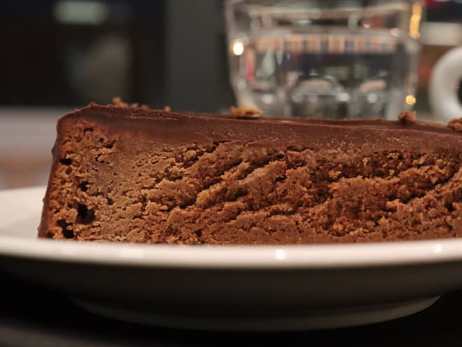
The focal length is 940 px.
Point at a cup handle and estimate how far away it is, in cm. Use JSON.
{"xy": [451, 80], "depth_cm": 35.3}
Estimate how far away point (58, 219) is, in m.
0.236
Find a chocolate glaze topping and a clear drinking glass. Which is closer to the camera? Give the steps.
Chocolate glaze topping: at (313, 132), depth ≈ 23.9 cm
Clear drinking glass: at (324, 51), depth ≈ 35.2 cm
Depths: 23.9 < 35.2
Closer to the camera: chocolate glaze topping
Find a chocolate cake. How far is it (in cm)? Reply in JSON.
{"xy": [276, 178], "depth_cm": 24.1}
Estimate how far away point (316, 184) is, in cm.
24.2
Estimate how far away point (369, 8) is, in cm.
35.7
